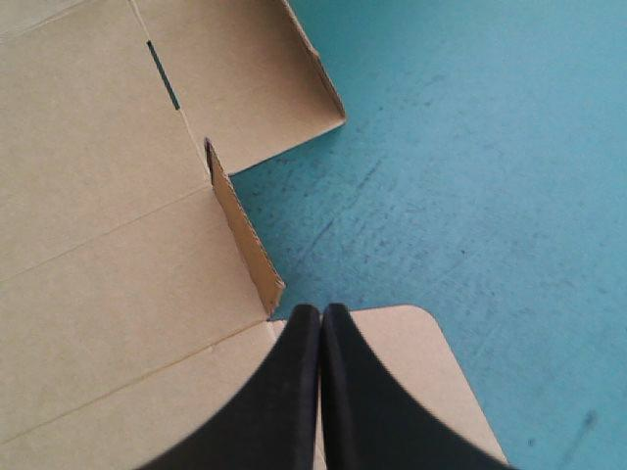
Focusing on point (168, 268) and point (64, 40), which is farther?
point (64, 40)

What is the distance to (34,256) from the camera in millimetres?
336

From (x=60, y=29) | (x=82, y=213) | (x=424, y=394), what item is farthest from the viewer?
(x=60, y=29)

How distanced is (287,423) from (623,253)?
31.9 cm

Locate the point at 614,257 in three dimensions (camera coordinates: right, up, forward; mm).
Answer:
(195, -29, 315)

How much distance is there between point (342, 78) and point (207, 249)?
15.6 cm

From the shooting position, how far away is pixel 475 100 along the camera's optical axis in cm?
34.5

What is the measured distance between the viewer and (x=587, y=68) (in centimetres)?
34.5

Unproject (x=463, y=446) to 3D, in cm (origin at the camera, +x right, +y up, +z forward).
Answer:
(2.0, -3.1, 6.5)

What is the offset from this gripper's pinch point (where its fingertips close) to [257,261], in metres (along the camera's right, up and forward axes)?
(-0.034, 0.003, 0.165)

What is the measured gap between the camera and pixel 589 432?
29.4cm

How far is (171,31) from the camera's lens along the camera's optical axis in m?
0.37

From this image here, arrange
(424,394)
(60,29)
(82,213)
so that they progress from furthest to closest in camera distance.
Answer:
(60,29), (82,213), (424,394)

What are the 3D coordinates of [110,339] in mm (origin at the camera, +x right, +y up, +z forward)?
(-133, -84, 321)

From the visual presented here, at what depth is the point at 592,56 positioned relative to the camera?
34.7cm

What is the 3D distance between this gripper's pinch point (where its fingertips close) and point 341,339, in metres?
0.03

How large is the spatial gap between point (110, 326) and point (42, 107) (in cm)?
17.1

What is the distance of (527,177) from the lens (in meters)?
0.33

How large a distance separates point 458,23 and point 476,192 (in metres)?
0.13

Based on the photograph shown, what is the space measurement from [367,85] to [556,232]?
163 mm

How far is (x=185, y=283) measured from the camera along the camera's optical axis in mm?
327

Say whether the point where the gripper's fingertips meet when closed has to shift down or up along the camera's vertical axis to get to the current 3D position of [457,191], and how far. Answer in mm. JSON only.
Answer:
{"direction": "up", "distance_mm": 47}

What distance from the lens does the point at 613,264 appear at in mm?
314

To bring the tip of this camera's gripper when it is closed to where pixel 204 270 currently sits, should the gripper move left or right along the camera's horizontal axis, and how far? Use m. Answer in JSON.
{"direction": "left", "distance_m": 0.075}

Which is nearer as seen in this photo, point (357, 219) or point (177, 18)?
point (357, 219)

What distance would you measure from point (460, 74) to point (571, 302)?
0.17 metres

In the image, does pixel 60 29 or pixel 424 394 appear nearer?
pixel 424 394
